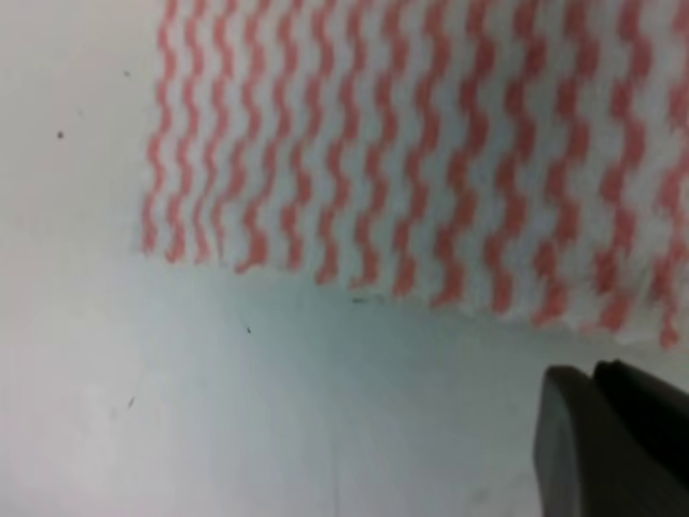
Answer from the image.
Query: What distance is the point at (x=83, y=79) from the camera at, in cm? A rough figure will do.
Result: 28cm
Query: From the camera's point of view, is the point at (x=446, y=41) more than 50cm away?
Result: no
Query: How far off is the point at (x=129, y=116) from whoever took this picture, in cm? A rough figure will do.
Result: 27cm
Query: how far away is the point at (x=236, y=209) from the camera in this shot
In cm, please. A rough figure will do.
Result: 25cm
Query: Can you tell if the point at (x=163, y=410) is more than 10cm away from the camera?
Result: yes
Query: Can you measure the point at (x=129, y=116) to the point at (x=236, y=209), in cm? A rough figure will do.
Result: 7cm
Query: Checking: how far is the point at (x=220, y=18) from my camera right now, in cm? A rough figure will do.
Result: 25cm
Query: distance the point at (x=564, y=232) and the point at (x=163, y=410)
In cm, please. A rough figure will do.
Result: 18cm
